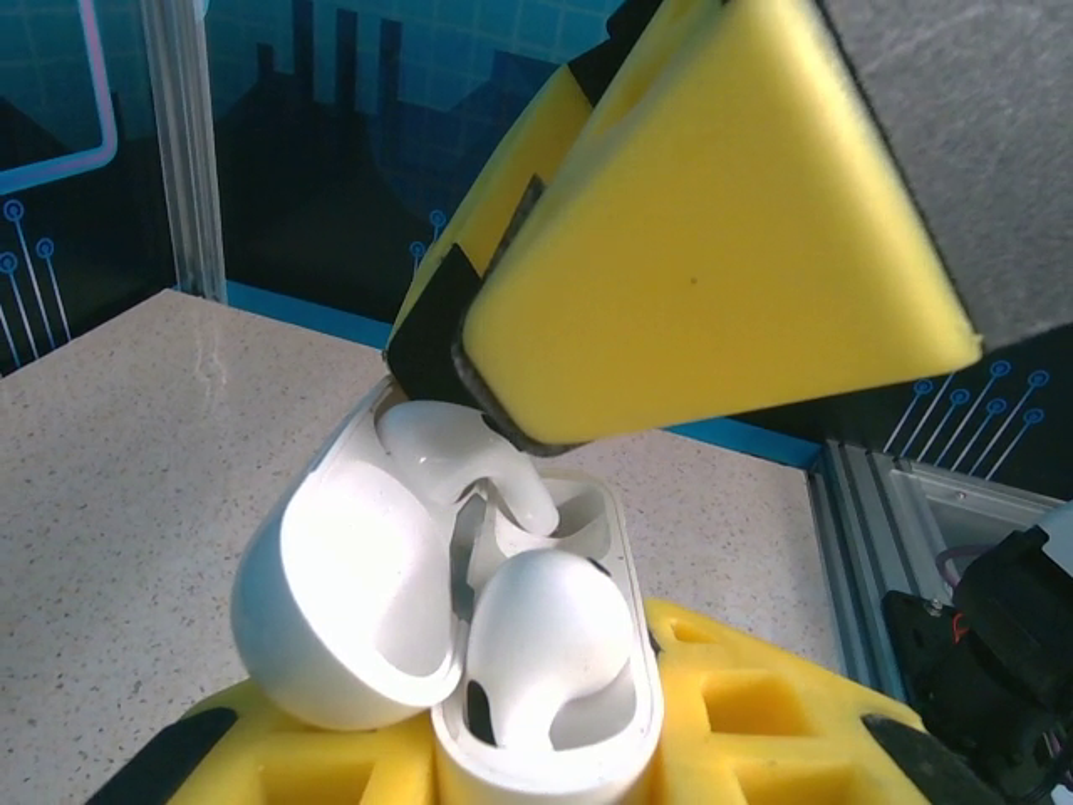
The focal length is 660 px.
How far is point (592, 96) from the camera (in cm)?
10.7
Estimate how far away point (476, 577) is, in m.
0.073
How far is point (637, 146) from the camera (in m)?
0.049
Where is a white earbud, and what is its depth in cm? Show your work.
Position in the image: (554, 624)
Edges: (531, 750), (565, 552)
Span in pixels = sqrt((565 - 531)^2 + (750 - 552)^2) = 201 px
Real span: about 1.8 cm
Distance = focal length * real span / span in pixels = 660 * 1.8 / 201 = 5.9 cm
